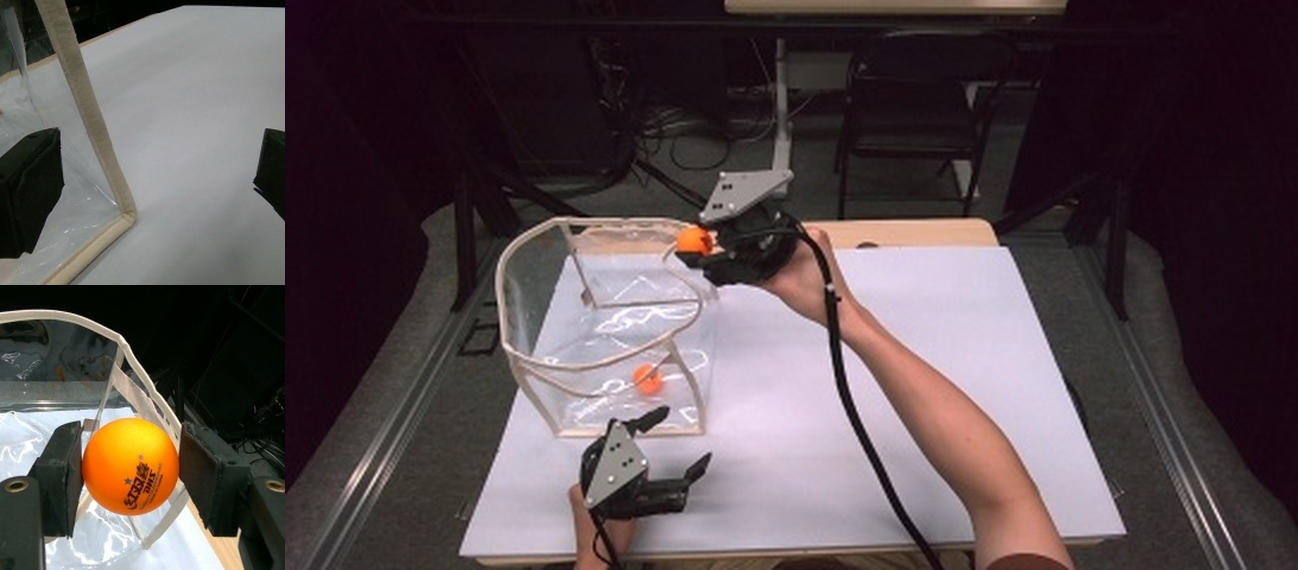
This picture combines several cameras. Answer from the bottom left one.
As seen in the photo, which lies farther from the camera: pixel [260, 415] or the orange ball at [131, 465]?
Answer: pixel [260, 415]
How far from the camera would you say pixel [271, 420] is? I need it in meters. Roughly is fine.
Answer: about 1.86 meters
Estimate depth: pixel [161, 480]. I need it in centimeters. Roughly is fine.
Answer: about 8 centimeters
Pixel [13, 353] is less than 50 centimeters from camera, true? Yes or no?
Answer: yes
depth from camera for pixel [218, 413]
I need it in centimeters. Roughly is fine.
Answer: about 164 centimeters
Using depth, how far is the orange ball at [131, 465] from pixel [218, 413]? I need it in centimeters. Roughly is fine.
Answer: about 163 centimeters
